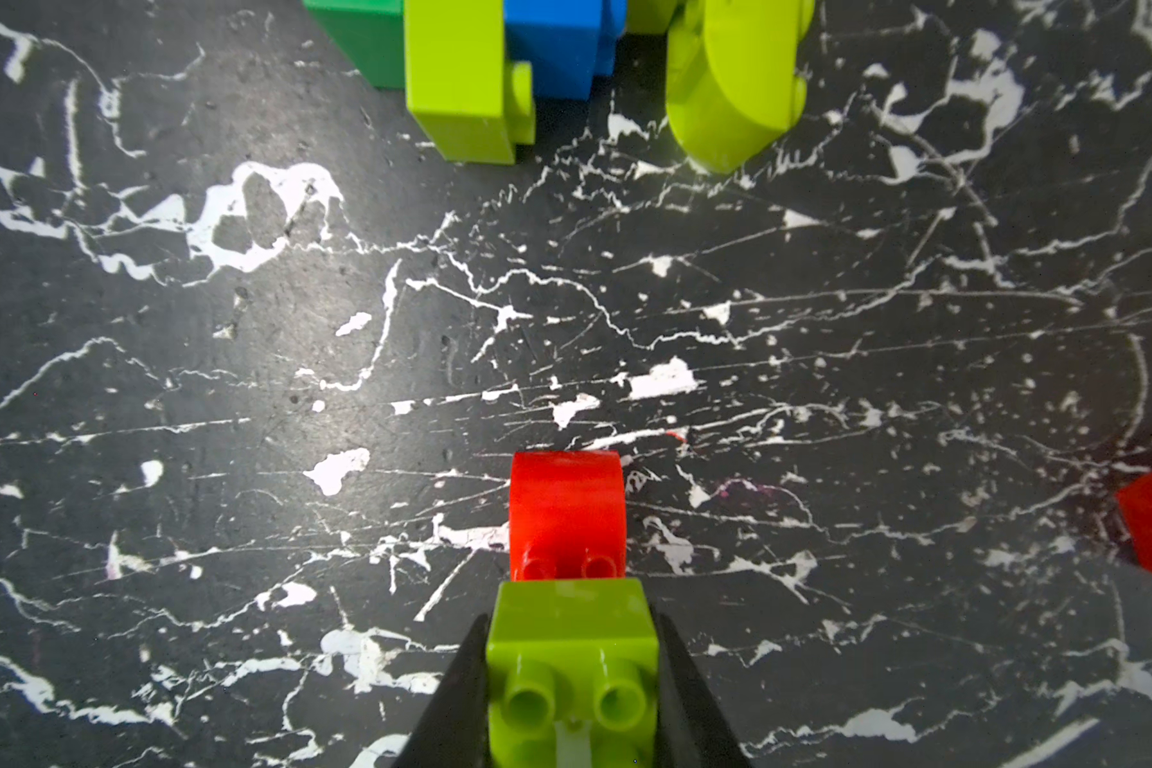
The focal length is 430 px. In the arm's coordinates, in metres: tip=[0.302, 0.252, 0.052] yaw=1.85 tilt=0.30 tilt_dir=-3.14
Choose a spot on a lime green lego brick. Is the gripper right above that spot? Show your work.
Lime green lego brick: at (572, 654)
Spot straight below the gripper: (580, 638)
Offset right in the picture ≈ -0.003 m
Offset up in the picture ≈ 0.010 m (measured parallel to the ground, though from here the point appears below the landing spot)
Picture right, in the arm's axes = (cos(yaw), sin(yaw)) = (cos(1.85), sin(1.85)) = (-0.276, 0.961)
Picture up, in the arm's axes = (-sin(yaw), cos(yaw)) = (-0.961, -0.276)
Move = offset right × picture right + offset up × picture up = -0.003 × (-0.276, 0.961) + 0.010 × (-0.961, -0.276) = (-0.009, -0.006) m
New position = tip + move = (0.302, 0.252) + (-0.009, -0.006) = (0.293, 0.246) m
Distance to move = √((-0.009)² + (-0.006)²) = 0.011 m
Lined up (within 0.02 m)? 0.011 < 0.02, so yes
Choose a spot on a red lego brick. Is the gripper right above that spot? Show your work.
Red lego brick: at (567, 493)
Spot straight below the gripper: (580, 638)
Offset right in the picture ≈ -0.002 m
Offset up in the picture ≈ 0.025 m
Picture right, in the arm's axes = (cos(yaw), sin(yaw)) = (cos(1.85), sin(1.85)) = (-0.276, 0.961)
Picture up, in the arm's axes = (-sin(yaw), cos(yaw)) = (-0.961, -0.276)
Move = offset right × picture right + offset up × picture up = -0.002 × (-0.276, 0.961) + 0.025 × (-0.961, -0.276) = (-0.023, -0.009) m
New position = tip + move = (0.302, 0.252) + (-0.023, -0.009) = (0.279, 0.243) m
Distance to move = √((-0.023)² + (-0.009)²) = 0.025 m
Lined up (within 0.02 m)? 0.025 ≥ 0.02, so no
